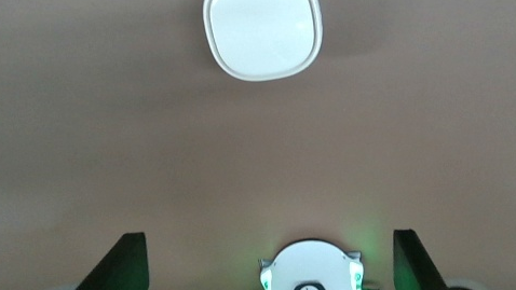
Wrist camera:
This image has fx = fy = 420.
how much to nudge the hand left or right for the lid
(Unit: centimetres) A rough figure will do. 3 left
In the wrist cam view, is the lid up or down from where the gripper points, and by how much? (Unit: centimetres) A rough figure will do. 8 up
Robot, how far forward along the gripper's pointing direction is the lid from your fingertips? (Unit: centimetres) A rough figure will do. Leave out the unit. 33
